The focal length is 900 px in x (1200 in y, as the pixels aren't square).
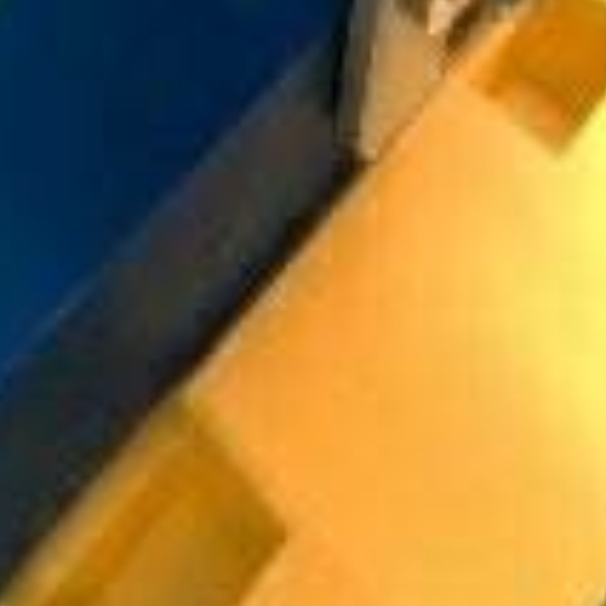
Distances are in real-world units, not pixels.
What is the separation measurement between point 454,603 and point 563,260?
0.05m

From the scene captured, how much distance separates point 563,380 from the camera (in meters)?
0.14

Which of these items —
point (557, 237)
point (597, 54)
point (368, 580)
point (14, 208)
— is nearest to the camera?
point (14, 208)

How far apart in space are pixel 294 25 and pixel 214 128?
17mm

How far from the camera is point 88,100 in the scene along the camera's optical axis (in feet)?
0.36

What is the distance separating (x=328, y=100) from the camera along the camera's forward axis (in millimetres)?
131

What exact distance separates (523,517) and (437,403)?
1.7 centimetres

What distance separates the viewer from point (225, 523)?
5.76 inches

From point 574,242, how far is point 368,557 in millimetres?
54

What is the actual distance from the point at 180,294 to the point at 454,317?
46 mm

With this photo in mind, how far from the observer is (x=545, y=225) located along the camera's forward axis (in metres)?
0.15

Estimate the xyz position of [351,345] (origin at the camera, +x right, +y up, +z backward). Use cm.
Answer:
(0.7, -0.5, -14.1)

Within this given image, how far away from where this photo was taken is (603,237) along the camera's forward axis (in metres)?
0.15

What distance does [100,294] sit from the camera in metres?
0.10

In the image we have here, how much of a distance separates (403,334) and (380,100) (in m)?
0.03

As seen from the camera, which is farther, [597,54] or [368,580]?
[597,54]

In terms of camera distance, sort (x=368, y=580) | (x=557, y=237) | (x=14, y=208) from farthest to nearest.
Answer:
(x=557, y=237)
(x=368, y=580)
(x=14, y=208)

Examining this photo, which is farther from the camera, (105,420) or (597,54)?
(597,54)

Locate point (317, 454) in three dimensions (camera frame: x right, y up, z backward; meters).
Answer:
(0.002, -0.016, -0.133)

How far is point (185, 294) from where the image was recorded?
0.405 ft

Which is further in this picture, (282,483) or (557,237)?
(557,237)

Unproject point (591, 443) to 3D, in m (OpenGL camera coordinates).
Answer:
(0.042, -0.015, -0.137)

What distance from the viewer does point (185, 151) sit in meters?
0.11
